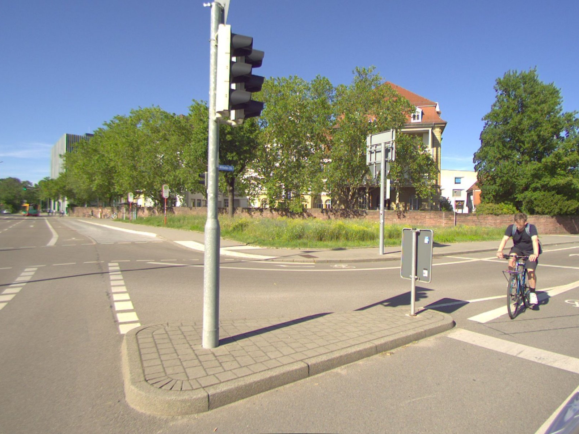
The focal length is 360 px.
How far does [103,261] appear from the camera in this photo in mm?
10559

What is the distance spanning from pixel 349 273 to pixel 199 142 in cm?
2066

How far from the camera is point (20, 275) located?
842cm

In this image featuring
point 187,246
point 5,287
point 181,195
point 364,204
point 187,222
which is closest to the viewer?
point 5,287

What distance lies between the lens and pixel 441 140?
53.5 meters

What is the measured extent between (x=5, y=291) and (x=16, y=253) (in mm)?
6931

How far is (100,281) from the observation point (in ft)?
25.5

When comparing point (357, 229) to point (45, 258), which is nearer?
point (45, 258)

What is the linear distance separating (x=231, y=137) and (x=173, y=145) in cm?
2602

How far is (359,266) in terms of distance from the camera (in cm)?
1180

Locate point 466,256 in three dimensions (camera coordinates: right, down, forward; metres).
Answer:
(7.71, 1.67, 15.37)

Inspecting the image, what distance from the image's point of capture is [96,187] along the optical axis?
2574 inches

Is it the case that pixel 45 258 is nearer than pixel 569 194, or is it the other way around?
pixel 45 258

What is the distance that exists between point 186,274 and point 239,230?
12542 millimetres

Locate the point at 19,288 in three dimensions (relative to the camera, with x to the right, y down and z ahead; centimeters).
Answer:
(-523, 134, 715)

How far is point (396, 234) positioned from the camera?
21719mm

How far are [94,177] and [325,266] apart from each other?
2260 inches

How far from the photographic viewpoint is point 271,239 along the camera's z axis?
57.7 ft

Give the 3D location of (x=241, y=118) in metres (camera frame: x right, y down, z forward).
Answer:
(-0.52, -1.02, 3.89)

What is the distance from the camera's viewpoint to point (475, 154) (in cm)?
7229

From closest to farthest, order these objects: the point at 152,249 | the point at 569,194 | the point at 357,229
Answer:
the point at 152,249 → the point at 357,229 → the point at 569,194

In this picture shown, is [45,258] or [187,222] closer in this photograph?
[45,258]

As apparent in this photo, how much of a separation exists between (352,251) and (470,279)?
6.42 meters
